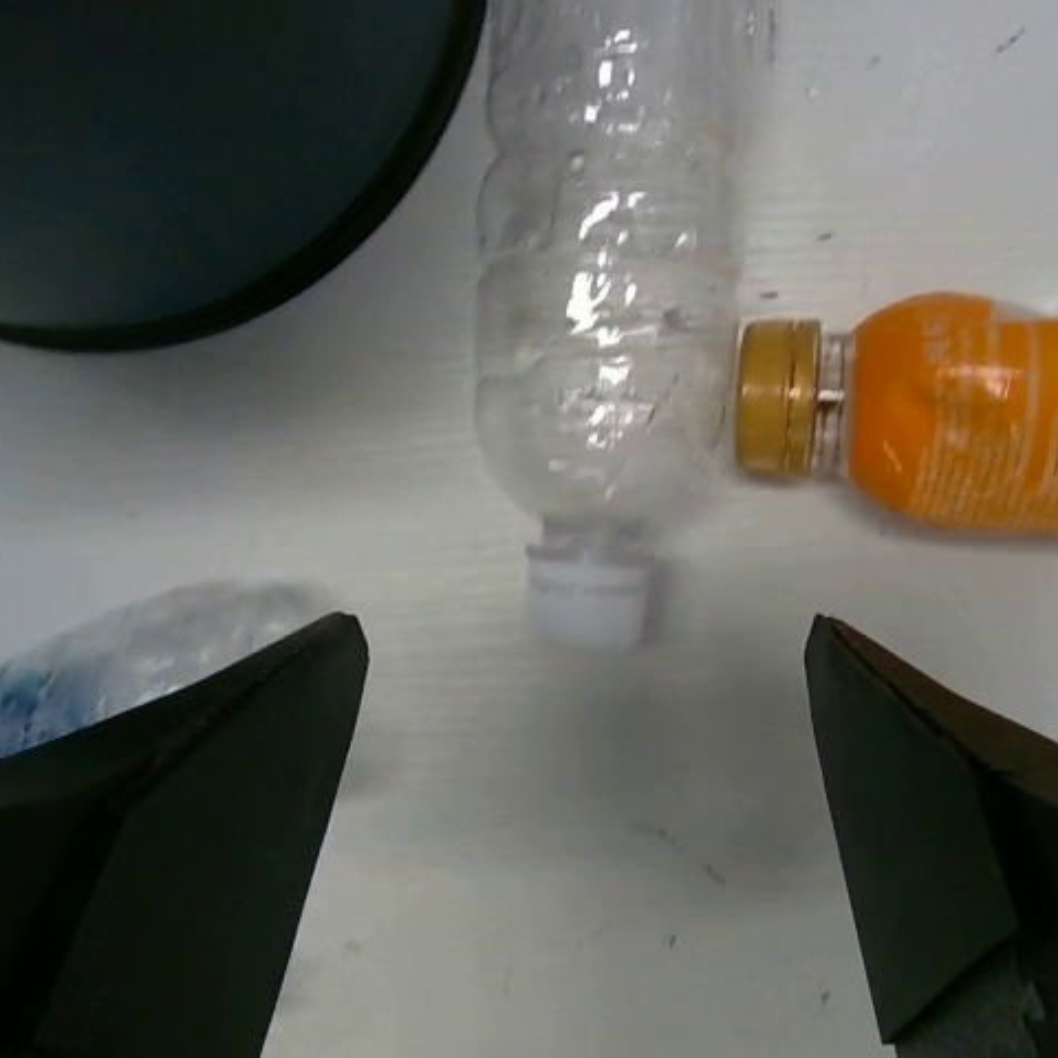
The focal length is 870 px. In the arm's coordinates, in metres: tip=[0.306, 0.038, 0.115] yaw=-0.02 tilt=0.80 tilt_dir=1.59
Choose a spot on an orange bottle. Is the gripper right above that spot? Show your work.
Orange bottle: at (968, 413)
Where the gripper would land: (607, 586)
Gap right in the image ≈ 0.082 m
Gap up in the image ≈ 0.042 m
Image right, in the arm's axes = (cos(yaw), sin(yaw)) = (cos(-0.02), sin(-0.02)) = (1.000, -0.020)
Image up, in the arm's axes = (-sin(yaw), cos(yaw)) = (0.020, 1.000)
Move = gap right × image right + gap up × image up = 0.082 × (1.000, -0.020) + 0.042 × (0.020, 1.000) = (0.083, 0.040) m
Target = tip + move = (0.306, 0.038) + (0.083, 0.040) = (0.389, 0.078) m
Distance to move = √(0.083² + 0.040²) = 0.092 m
Lined up (within 0.02 m)? 0.092 ≥ 0.02, so no
